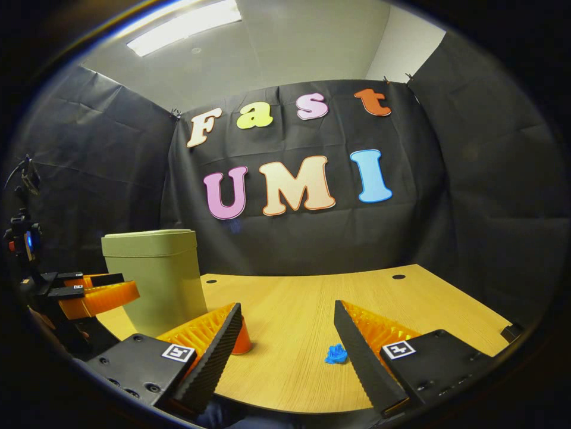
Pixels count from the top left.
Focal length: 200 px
Q: Which one is closer up, the spot at (228,245) or the small blue crumpled paper seen at (335,354)?
A: It looks like the small blue crumpled paper seen at (335,354) is nearer.
Q: Between the spot at (345,109) and the bin seen at (156,276), which is further from where the shot was taken?
A: The spot at (345,109) sits farther back.
Q: From this vantage point, how far off is the spot at (262,173), in inches? Roughly is fine.
A: Close to 37 inches.
Q: Is the spot at (216,121) or the spot at (331,124) the nearer one?
A: The spot at (331,124), I think.
